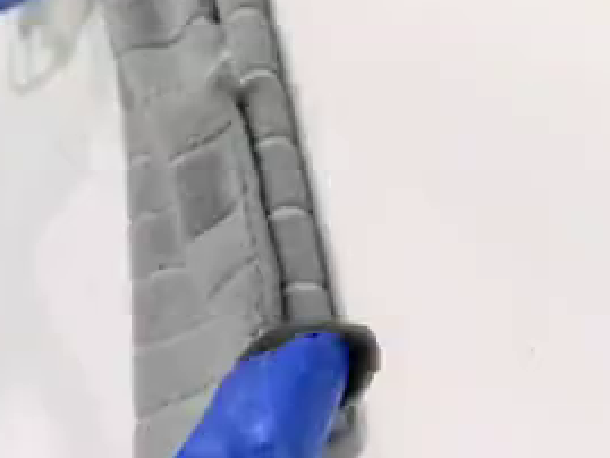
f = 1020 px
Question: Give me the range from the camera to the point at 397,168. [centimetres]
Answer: It's 29.8 cm away.

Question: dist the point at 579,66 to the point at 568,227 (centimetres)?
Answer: I'd say 3.8 cm.

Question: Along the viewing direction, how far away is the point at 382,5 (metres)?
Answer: The camera is 0.316 m from the point at 382,5.

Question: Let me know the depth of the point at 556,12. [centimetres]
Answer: It's about 24.5 cm away.

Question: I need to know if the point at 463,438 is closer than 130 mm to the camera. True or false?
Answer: false

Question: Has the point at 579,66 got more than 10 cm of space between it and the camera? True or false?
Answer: true

